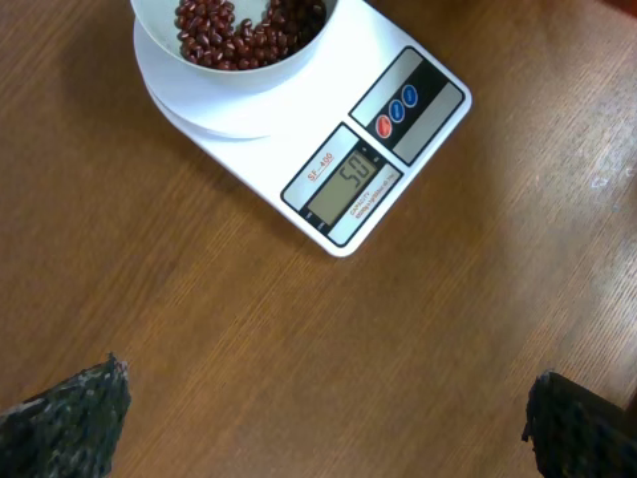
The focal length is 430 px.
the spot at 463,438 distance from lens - 11.3 inches.
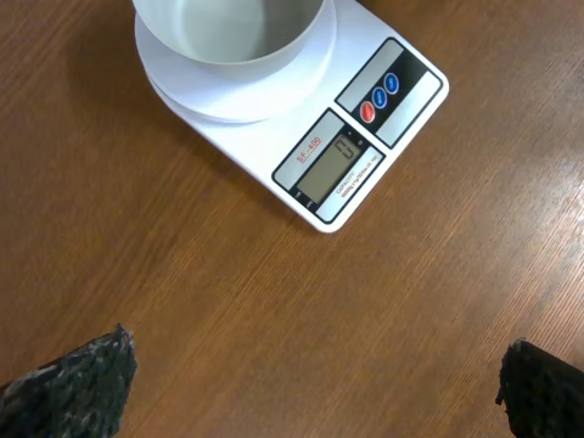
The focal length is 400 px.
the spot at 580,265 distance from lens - 11.2 inches.
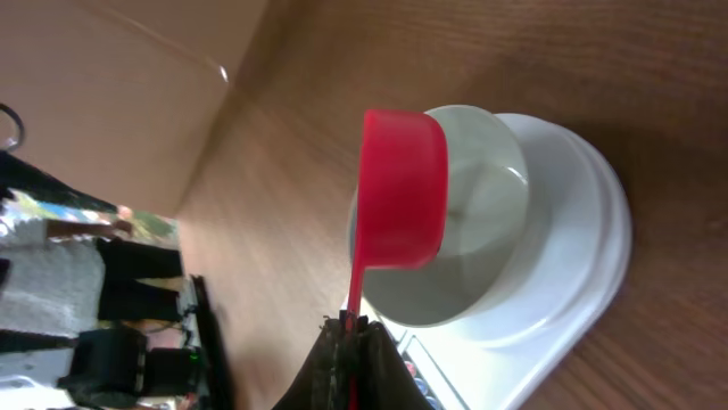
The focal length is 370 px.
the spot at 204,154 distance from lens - 35.5 inches.
